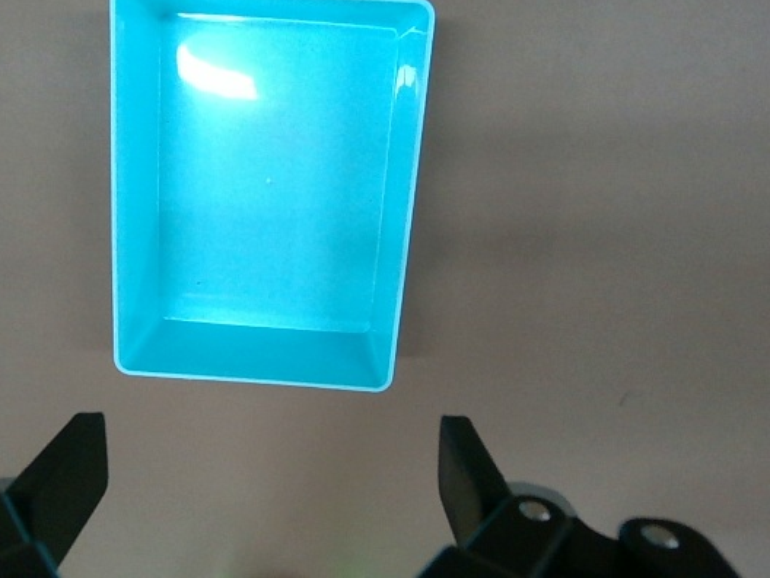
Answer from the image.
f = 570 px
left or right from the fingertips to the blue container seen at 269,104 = left
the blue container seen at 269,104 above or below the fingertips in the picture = above
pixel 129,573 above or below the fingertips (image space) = below
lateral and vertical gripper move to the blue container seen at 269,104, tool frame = 2.7 centimeters left and 15.1 centimeters up
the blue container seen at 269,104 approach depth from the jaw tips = 38.3 centimeters
